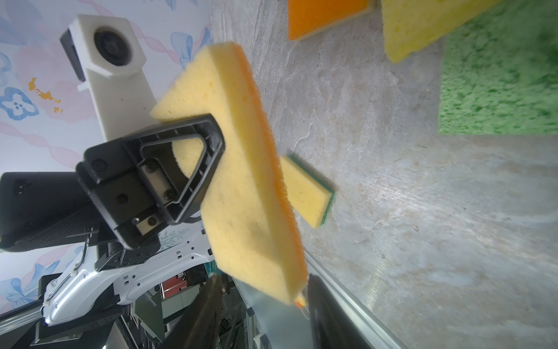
Prompt: Using a camera frame where z increases straight out from the lens, is the z value of the orange sponge seen at (312, 15) smaller than that of the orange-faced sponge seen at (247, 210)?
1) yes 2) no
Response: 2)

Prompt: Subtracting the camera distance of the orange sponge seen at (312, 15) from that of the orange-faced sponge seen at (247, 210), is the result positive or negative?
1) positive 2) negative
Response: 2)

Prompt: Suppose a haze effect is added that grows stronger toward the bottom of the picture; which of the orange-faced sponge seen at (247, 210) or the orange sponge seen at (312, 15) looks hazier?
1) the orange-faced sponge 2) the orange sponge
Response: 1)

